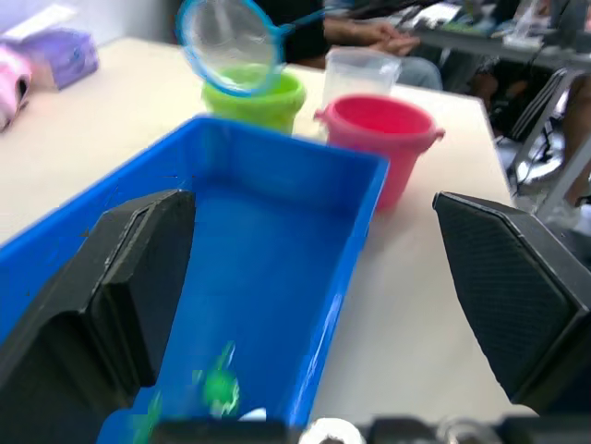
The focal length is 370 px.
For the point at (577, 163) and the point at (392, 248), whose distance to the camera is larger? The point at (577, 163).
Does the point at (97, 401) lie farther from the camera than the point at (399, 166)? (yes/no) No.
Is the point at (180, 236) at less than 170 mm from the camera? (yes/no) Yes.
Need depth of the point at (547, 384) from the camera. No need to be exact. 62 mm.
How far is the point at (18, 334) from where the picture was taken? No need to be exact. 51 mm.
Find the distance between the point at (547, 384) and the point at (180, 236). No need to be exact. 78 mm.
